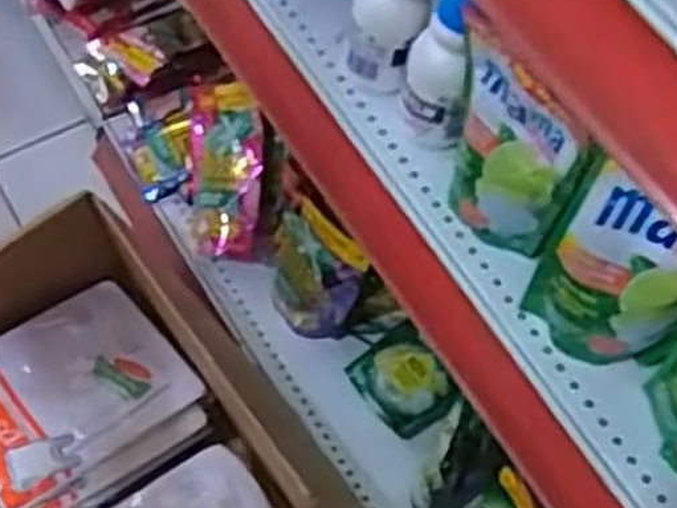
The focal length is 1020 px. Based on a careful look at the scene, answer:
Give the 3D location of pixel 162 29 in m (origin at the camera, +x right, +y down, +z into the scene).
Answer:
(-0.177, -0.224, 1.038)

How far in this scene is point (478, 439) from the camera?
32.51 inches

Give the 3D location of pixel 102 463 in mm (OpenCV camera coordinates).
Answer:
(-197, 175, 832)

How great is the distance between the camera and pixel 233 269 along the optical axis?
3.087ft

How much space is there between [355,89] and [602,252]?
0.207 m

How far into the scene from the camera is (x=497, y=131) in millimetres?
594

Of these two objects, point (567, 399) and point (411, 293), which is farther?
point (411, 293)

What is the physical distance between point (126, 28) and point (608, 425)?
2.227 ft

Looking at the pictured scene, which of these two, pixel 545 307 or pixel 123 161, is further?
pixel 123 161

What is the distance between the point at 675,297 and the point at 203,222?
0.488 meters

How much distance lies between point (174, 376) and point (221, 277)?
108 millimetres

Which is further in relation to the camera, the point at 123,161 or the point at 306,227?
the point at 123,161

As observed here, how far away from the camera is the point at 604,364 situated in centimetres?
60.5

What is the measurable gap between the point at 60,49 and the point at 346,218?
0.405 metres

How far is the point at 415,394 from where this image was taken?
2.885 ft

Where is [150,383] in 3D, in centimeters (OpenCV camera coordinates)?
(-16.2, 11.2, 87.0)

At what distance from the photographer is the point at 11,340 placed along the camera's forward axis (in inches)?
34.27

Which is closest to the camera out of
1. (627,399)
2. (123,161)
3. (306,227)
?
(627,399)

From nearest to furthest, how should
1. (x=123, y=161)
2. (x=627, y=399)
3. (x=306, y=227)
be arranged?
(x=627, y=399) < (x=306, y=227) < (x=123, y=161)

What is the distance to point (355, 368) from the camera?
2.913 feet

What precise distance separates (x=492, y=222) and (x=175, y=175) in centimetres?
44.0

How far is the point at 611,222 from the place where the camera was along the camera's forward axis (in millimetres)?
549

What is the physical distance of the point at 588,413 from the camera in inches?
23.47
